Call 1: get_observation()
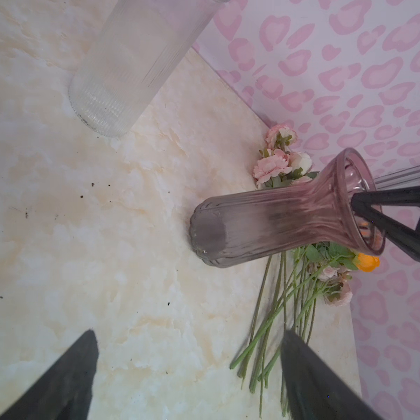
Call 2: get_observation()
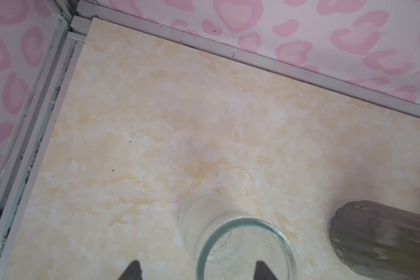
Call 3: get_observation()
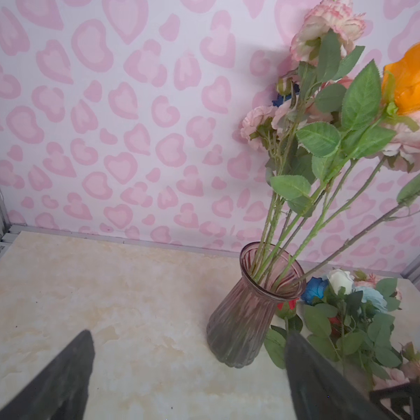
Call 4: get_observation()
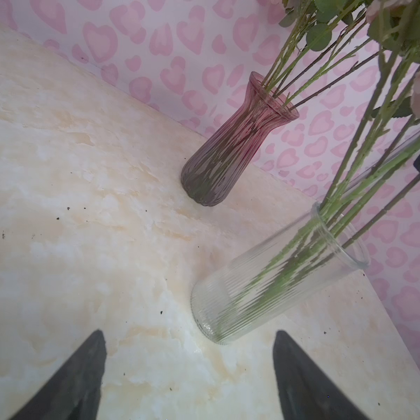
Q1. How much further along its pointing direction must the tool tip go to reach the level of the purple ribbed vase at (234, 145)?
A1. 332 millimeters in the pointing direction.

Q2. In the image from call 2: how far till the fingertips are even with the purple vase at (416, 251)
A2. 97 millimeters forward.

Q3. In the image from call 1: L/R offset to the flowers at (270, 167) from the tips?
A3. Probably 178 millimeters to the right.

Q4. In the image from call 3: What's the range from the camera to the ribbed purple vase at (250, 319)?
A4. It's 365 millimeters away.

